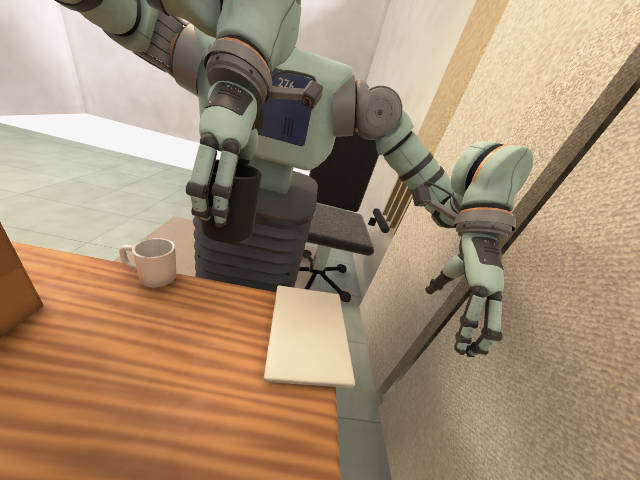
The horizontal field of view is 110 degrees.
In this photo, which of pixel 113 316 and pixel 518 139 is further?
pixel 518 139

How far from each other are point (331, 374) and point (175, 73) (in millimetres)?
655

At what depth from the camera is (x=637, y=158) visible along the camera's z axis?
321mm

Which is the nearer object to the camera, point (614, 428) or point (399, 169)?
point (614, 428)

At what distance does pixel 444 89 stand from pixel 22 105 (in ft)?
17.366

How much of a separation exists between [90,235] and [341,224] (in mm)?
1738

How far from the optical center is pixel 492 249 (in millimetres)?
271

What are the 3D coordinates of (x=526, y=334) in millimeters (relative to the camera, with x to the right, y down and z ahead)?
(378, 173, 411)

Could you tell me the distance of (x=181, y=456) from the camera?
0.277m

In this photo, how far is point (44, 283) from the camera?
1.371 ft

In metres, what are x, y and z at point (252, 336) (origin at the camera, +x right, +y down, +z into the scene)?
(-0.131, 0.187, 0.434)

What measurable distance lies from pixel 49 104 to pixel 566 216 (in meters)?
5.843

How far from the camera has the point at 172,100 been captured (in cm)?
387.4

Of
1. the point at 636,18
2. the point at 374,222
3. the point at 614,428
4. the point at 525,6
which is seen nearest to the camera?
the point at 614,428

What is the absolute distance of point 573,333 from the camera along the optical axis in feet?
1.139

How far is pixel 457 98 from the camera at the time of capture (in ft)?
2.756

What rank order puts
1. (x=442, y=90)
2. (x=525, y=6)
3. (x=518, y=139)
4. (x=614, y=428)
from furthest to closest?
1. (x=442, y=90)
2. (x=525, y=6)
3. (x=518, y=139)
4. (x=614, y=428)

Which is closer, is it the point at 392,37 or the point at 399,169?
the point at 399,169

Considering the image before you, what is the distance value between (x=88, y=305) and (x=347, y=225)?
1258 millimetres

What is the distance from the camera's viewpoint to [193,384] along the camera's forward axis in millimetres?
343

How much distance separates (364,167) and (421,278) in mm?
1028

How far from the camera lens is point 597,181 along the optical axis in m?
0.359

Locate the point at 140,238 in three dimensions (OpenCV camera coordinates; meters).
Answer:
(-1.327, -0.011, 1.656)
